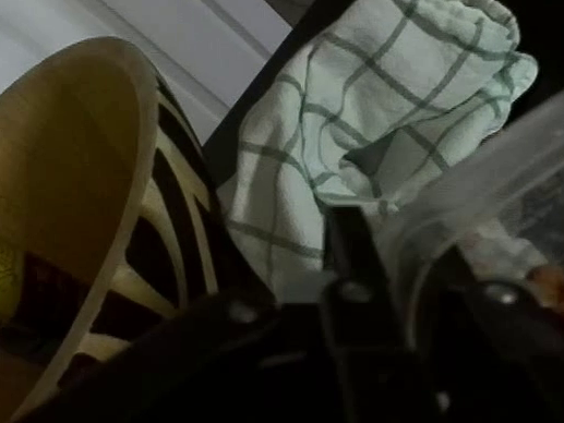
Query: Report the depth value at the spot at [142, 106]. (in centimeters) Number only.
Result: 39.7
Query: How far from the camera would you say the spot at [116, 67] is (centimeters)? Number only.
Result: 45.4
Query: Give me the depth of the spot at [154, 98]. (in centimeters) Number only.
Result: 39.3
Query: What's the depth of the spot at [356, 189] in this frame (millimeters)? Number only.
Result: 440
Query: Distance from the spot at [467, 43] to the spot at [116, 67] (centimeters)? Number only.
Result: 19.5
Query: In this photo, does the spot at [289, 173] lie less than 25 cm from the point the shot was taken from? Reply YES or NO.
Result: NO
